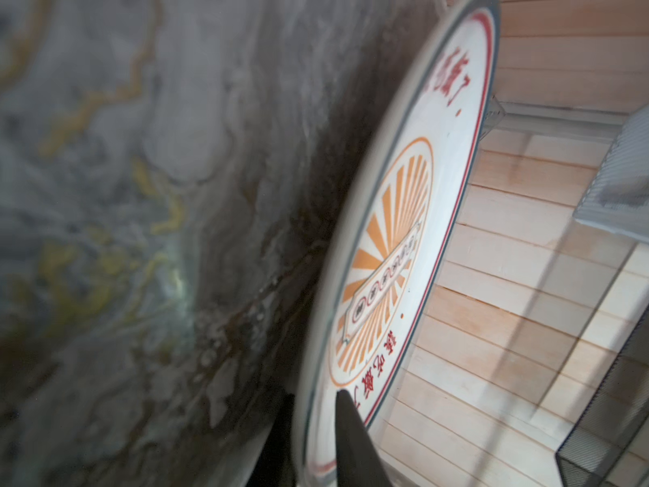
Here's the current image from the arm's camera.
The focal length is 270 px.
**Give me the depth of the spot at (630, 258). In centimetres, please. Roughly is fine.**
Maybe 42 cm.

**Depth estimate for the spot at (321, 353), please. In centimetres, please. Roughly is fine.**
6 cm from the camera.

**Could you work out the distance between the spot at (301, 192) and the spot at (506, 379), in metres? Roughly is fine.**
Best guess: 0.63 m.

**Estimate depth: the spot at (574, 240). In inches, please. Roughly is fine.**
I'd say 17 in.

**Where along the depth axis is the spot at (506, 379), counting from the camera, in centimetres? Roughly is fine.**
The camera is 52 cm from the spot at (506, 379).

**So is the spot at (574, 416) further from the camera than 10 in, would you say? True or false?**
True.

